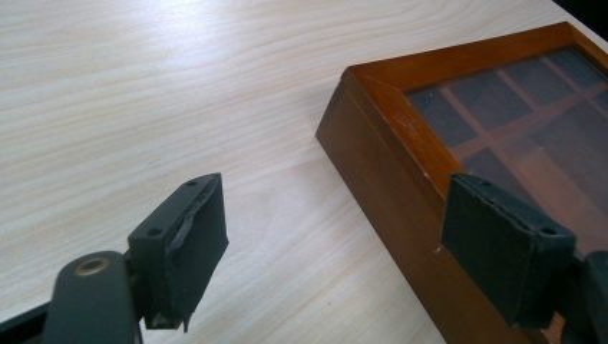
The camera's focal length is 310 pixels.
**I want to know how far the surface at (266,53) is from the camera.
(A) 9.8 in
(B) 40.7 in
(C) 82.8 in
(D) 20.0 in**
A

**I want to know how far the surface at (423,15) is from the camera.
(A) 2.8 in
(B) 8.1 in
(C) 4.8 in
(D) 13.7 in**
D

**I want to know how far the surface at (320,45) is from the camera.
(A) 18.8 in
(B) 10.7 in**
B

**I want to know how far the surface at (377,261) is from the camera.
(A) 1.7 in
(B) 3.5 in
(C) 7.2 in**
C

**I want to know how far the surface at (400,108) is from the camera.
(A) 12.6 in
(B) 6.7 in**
B

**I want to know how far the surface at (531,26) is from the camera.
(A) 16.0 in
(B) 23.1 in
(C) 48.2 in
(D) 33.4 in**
A

